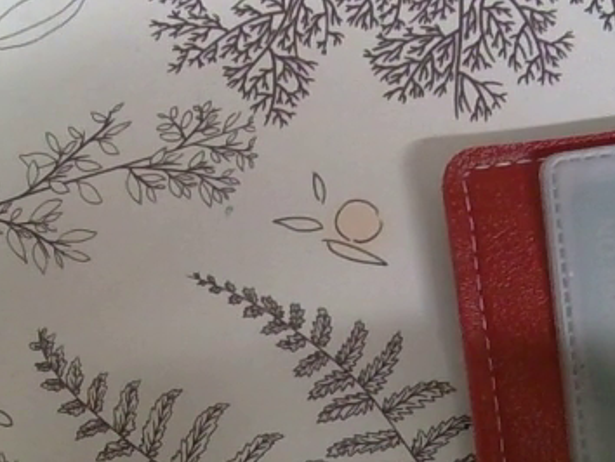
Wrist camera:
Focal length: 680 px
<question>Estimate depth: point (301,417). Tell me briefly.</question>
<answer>Estimated at 106 millimetres.</answer>
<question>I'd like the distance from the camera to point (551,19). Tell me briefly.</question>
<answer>112 millimetres from the camera.</answer>
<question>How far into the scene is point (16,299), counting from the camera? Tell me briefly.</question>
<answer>113 millimetres, roughly.</answer>
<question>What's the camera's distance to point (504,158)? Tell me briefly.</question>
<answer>Somewhere near 99 millimetres.</answer>
